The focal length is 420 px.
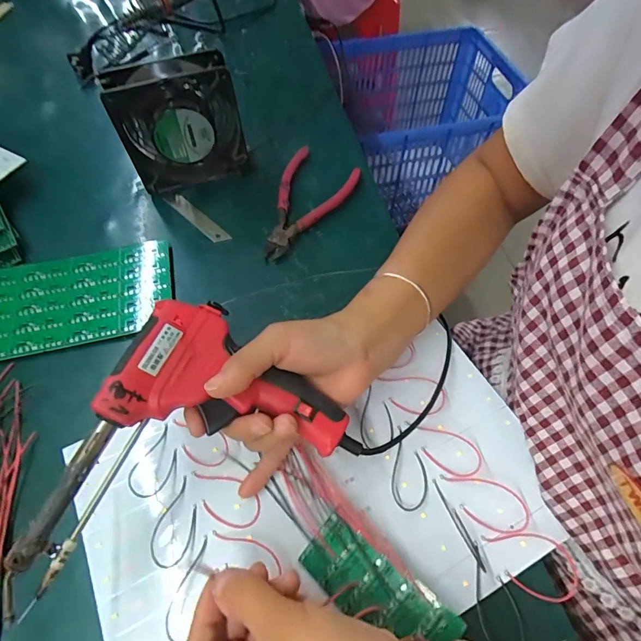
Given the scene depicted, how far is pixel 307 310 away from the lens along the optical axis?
0.392 m

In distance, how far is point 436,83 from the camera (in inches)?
53.29

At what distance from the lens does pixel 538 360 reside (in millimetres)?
269

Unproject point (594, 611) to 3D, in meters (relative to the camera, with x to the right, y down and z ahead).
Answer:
(0.203, 0.215, 0.310)

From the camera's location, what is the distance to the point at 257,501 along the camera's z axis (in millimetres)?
307

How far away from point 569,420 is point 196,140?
1.374 feet

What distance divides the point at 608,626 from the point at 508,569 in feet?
0.348

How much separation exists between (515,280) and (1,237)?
483 millimetres

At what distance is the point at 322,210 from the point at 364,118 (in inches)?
40.79

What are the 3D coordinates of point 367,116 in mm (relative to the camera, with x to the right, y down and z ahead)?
(150, -649, 1335)

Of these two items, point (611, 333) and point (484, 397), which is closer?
point (611, 333)

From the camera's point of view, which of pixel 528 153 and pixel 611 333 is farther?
pixel 528 153

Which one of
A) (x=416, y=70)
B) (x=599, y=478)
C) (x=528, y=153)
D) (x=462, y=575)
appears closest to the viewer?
(x=599, y=478)

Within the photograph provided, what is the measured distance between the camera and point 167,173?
0.464 meters

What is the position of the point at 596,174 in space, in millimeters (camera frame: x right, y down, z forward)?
(146, -77, 222)

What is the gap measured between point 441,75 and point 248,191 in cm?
115.7

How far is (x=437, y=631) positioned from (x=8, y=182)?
57.7cm

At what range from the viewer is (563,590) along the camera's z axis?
317 millimetres

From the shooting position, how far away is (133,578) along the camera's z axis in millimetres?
285

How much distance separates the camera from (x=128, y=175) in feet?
1.599

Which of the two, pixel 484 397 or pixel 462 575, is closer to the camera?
pixel 462 575

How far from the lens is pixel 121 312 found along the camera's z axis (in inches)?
15.39

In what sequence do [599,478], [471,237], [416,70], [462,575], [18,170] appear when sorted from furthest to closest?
1. [416,70]
2. [18,170]
3. [471,237]
4. [462,575]
5. [599,478]
